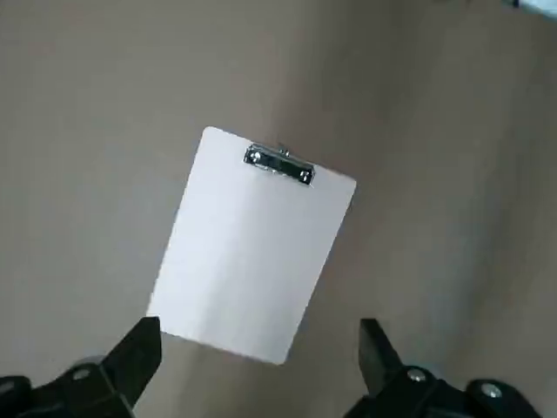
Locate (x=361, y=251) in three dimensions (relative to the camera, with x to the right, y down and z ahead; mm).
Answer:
(121, 55, 500)

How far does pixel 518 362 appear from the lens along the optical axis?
0.559m

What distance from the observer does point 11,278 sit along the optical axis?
47.1 centimetres

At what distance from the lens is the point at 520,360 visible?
0.559 metres

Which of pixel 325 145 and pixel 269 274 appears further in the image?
pixel 269 274

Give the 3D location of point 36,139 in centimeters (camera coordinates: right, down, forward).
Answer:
(-31.8, -9.7, 43.7)

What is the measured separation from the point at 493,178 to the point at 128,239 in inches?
21.06

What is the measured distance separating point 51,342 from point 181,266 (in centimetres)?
22.6

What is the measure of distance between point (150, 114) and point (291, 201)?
22.1 cm

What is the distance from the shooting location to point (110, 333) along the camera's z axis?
0.498m

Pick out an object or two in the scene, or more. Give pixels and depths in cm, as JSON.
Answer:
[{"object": "paper", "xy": [249, 253], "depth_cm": 48.8}]

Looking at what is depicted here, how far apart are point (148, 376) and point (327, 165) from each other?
0.384 meters

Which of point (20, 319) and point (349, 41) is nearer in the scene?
point (349, 41)

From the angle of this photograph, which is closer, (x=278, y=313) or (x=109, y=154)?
(x=109, y=154)

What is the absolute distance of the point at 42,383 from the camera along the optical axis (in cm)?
50.5

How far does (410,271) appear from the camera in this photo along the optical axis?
512mm

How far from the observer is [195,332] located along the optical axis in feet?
1.663

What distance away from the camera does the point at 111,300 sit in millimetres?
488
